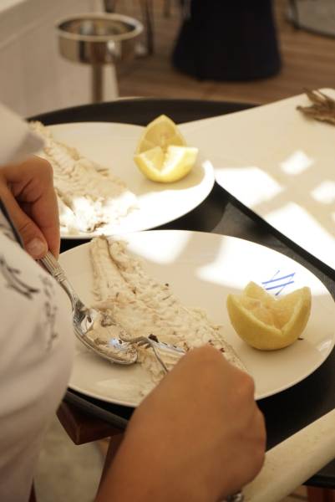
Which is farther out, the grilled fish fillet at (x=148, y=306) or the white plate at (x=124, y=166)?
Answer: the white plate
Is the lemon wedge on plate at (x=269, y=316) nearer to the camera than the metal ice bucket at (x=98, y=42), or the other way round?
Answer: the lemon wedge on plate
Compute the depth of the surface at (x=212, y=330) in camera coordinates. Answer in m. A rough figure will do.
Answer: 1.12 meters
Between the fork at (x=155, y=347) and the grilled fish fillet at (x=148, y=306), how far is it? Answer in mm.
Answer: 85 millimeters
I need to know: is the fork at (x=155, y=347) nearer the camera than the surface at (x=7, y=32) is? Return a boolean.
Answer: true
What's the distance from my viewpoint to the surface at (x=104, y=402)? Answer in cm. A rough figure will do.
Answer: 105 centimeters
